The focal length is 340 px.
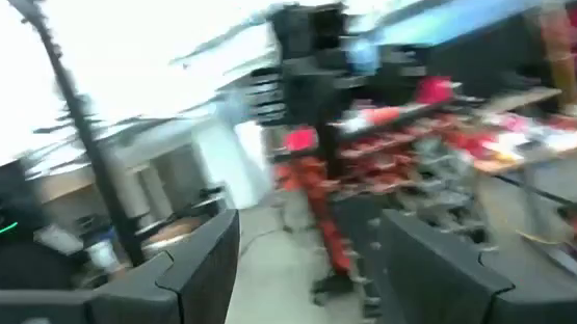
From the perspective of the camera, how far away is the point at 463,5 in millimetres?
4431

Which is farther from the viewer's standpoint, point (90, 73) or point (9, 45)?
point (90, 73)

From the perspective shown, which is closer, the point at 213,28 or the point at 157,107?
the point at 213,28

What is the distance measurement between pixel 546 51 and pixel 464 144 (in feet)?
8.55

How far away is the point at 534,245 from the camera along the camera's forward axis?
2299 mm

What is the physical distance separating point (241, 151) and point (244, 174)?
0.40 metres

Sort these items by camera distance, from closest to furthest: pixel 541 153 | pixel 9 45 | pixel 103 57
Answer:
pixel 541 153 < pixel 9 45 < pixel 103 57

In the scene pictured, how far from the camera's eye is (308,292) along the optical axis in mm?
2890

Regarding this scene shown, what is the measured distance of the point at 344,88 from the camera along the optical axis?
33.9cm

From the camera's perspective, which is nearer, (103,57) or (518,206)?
(518,206)

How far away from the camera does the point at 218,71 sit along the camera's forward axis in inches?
191.32

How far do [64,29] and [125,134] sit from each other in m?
2.50

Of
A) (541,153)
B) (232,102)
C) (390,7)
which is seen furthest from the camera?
(232,102)

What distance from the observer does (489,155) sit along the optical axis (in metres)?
2.11

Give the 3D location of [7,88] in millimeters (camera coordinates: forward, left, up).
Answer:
(2911, 2527, 659)

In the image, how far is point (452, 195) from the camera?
195.1 cm

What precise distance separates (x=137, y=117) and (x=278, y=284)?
328.6cm

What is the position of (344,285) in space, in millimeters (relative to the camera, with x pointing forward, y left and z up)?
(2658, -439, -971)

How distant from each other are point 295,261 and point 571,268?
227.3 centimetres

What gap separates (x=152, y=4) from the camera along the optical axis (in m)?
3.24

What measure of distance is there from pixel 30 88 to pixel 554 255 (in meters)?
4.29

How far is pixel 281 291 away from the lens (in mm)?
3088

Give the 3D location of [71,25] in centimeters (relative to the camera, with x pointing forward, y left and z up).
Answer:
(306.1, 203.6, 128.0)
